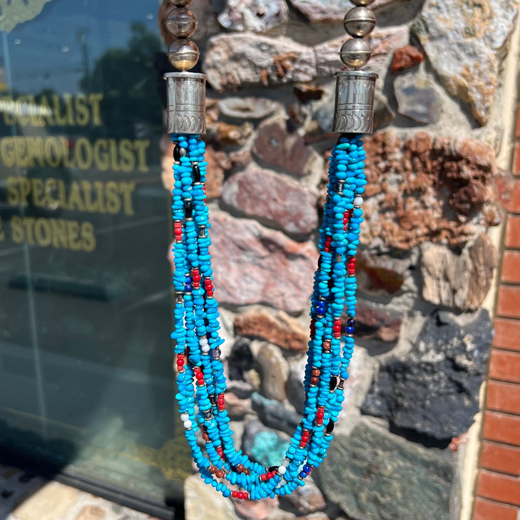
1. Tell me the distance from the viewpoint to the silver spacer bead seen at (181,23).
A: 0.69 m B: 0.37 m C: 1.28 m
B
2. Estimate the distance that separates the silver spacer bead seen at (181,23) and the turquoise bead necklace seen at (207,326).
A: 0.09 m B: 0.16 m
B
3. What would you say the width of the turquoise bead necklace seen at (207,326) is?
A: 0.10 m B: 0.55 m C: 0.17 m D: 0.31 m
A
